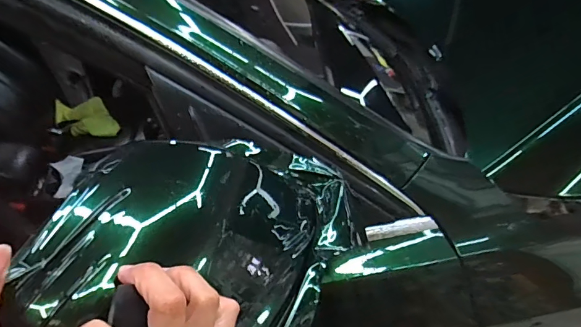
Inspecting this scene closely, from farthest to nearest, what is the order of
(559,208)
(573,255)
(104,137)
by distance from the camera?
(104,137)
(573,255)
(559,208)

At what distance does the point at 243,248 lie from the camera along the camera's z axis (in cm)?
56.3

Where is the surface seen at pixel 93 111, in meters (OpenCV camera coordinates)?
(-0.871, -0.228, 1.812)

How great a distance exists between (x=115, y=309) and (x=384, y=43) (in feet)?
3.52

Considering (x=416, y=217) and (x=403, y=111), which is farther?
(x=403, y=111)

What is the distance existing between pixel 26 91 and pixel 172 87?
1.55 m

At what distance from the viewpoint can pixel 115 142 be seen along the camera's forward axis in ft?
5.02

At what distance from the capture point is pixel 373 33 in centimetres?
122.8

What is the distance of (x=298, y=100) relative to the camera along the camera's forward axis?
1.596ft

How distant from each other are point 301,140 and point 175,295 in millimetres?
290

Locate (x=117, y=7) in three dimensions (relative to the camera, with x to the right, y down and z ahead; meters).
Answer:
(-0.182, -0.164, 0.431)

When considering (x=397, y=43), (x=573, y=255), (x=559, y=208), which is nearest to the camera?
(x=559, y=208)

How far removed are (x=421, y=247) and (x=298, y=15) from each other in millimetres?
1171

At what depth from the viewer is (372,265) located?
0.54 m

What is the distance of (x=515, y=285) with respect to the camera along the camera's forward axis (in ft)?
4.82

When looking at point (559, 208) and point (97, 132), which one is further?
point (97, 132)

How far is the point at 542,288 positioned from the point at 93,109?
191.2 cm

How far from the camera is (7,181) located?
1.12 m

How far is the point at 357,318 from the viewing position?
54.1 centimetres

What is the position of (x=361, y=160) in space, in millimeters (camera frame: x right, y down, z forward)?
(90, -4, 523)

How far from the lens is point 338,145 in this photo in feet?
1.68

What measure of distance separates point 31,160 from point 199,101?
3.454ft
